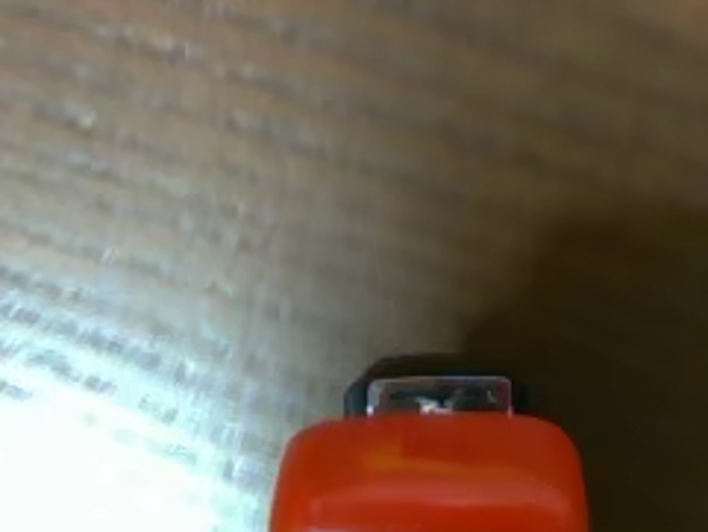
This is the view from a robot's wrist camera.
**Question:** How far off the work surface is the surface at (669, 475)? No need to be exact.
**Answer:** 0.00m

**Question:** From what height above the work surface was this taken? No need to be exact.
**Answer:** 0.10m

